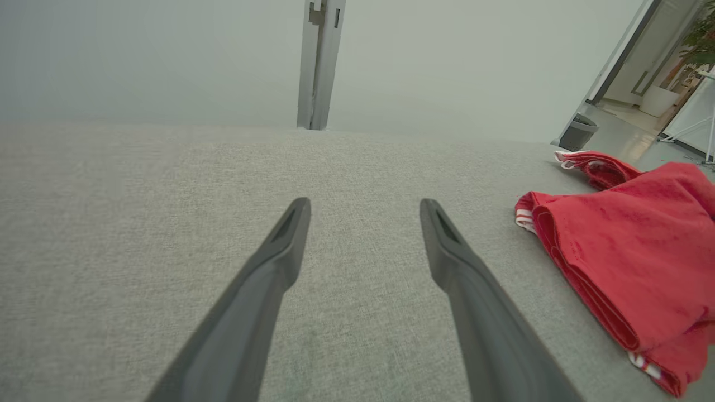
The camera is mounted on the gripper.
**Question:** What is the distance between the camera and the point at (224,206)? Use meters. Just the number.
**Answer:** 0.217

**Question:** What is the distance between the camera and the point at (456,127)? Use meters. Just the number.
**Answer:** 0.846

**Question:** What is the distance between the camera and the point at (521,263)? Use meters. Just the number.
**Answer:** 0.233

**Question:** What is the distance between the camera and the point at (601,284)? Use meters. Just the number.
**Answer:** 0.207

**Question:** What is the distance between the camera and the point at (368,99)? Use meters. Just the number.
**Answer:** 0.690

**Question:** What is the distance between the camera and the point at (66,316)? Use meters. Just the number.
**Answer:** 0.133

